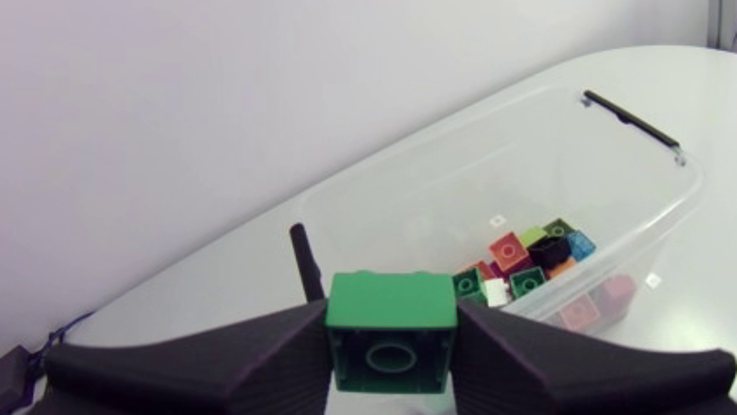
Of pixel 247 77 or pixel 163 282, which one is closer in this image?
pixel 247 77

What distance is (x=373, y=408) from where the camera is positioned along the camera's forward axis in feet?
1.148

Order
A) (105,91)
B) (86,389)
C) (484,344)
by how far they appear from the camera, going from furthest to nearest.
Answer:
1. (105,91)
2. (484,344)
3. (86,389)

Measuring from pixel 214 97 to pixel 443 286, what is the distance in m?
0.531

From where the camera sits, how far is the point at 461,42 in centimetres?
63.8

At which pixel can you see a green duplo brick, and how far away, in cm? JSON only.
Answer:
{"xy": [391, 328], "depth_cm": 9.2}

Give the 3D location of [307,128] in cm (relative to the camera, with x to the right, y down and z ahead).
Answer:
(-9.8, -12.5, 61.9)

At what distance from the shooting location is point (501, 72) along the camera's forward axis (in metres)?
0.700

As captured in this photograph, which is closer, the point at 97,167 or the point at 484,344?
the point at 484,344

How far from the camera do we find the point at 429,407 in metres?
0.300

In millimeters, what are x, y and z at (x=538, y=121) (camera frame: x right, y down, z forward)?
(160, -81, 345)

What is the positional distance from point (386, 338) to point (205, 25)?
527 mm

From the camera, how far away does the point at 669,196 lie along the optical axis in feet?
0.798

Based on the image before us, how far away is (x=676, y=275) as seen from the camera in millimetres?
325

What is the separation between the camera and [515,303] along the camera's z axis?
19.5cm

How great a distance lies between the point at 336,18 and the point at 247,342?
1.869ft

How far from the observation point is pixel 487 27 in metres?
0.638

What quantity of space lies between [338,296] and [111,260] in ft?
2.171
